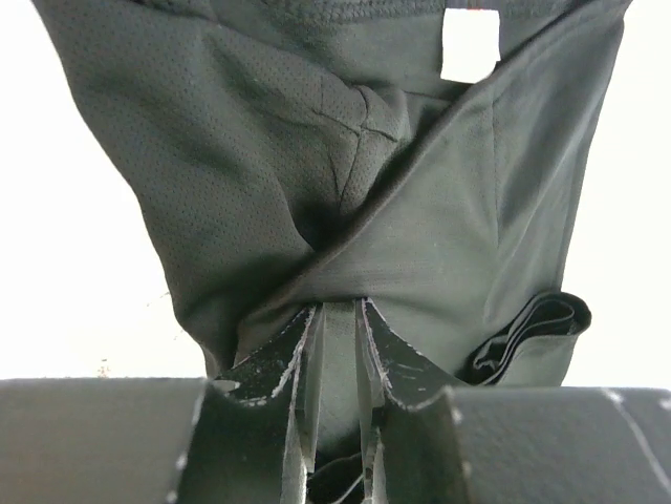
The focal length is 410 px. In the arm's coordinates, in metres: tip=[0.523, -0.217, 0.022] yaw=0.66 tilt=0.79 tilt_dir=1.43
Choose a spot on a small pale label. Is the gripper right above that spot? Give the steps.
Small pale label: at (472, 55)
Where the gripper would land: (336, 305)
Offset right in the image ≈ 0.054 m
Offset up in the image ≈ 0.084 m
Image right, in the arm's axes = (cos(yaw), sin(yaw)) = (cos(0.66), sin(0.66)) = (0.790, 0.613)
Image up, in the arm's axes = (-sin(yaw), cos(yaw)) = (-0.613, 0.790)
Move = offset right × image right + offset up × image up = 0.054 × (0.790, 0.613) + 0.084 × (-0.613, 0.790) = (-0.009, 0.099) m
Target = tip + move = (0.523, -0.217) + (-0.009, 0.099) = (0.514, -0.118) m
Distance to move = √((-0.009)² + 0.099²) = 0.099 m
Lined up (within 0.02 m)? 0.099 ≥ 0.02, so no
